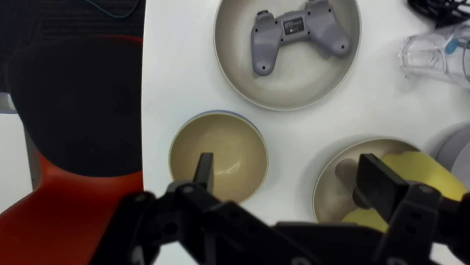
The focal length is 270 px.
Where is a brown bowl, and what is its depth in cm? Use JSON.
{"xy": [235, 147], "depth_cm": 46.6}
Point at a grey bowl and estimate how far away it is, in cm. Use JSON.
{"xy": [289, 86], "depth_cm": 46.0}
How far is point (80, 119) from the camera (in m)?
0.817
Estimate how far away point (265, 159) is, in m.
0.405
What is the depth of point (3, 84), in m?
1.222
